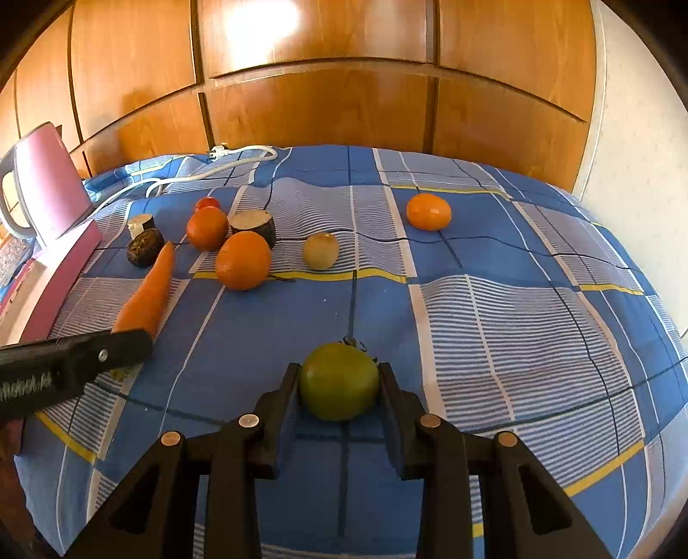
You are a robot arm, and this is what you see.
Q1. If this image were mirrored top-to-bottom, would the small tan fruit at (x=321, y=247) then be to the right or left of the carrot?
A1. right

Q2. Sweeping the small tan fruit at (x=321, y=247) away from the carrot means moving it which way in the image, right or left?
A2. right

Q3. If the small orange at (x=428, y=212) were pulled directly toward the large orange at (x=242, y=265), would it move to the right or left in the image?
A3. left

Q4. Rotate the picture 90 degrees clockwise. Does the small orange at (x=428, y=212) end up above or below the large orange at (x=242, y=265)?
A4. below

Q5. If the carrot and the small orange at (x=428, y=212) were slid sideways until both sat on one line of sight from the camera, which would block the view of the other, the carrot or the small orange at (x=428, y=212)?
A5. the carrot

